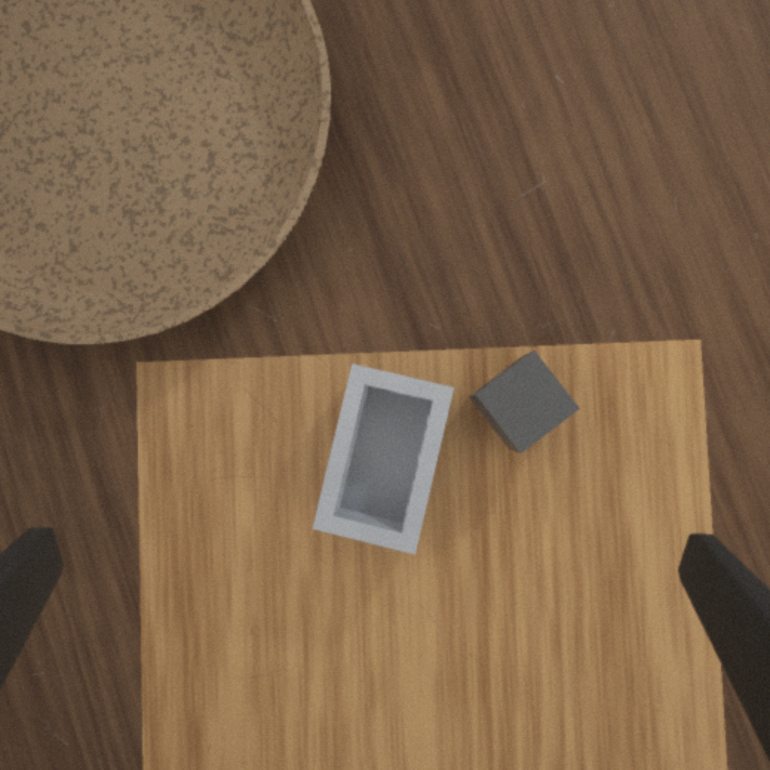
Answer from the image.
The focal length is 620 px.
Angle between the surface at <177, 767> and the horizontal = 0°
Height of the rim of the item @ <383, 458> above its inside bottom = 2.6 cm
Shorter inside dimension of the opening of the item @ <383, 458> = 3.3 cm
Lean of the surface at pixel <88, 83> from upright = 90°
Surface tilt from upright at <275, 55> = 64°
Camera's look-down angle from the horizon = 86°
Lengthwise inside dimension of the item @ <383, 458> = 6.3 cm
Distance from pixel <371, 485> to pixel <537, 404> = 9.2 cm
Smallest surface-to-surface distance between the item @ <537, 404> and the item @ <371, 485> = 1.0 cm
